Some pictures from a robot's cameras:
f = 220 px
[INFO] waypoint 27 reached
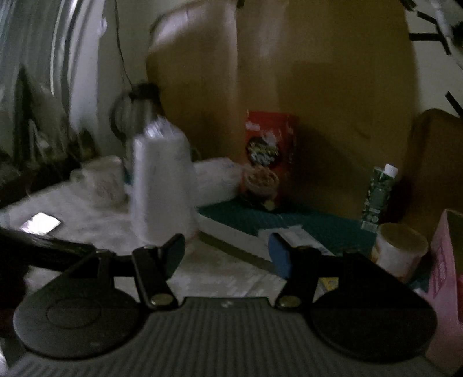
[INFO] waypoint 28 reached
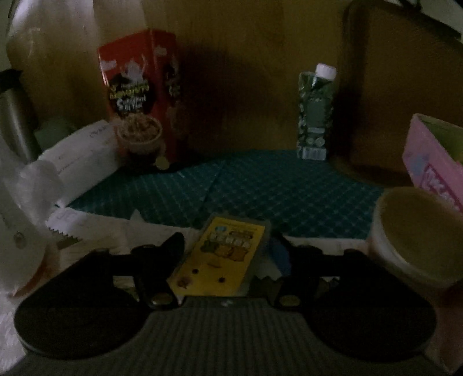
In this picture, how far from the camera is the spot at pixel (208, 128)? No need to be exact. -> ~295 millimetres
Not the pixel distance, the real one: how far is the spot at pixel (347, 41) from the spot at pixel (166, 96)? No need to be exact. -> ~255 millimetres
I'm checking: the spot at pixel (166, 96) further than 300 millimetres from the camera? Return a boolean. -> False
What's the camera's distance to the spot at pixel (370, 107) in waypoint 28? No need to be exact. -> ~246 millimetres
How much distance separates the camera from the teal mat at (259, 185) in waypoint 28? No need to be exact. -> ~196 millimetres
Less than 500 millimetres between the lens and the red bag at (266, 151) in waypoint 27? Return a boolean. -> True
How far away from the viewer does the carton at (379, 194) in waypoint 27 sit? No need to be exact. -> ~299 millimetres
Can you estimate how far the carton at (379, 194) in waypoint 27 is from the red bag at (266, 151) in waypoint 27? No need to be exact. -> ~208 millimetres
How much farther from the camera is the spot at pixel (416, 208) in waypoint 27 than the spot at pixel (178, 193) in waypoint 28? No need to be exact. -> 99 millimetres
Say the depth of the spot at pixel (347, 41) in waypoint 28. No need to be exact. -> ~217 millimetres
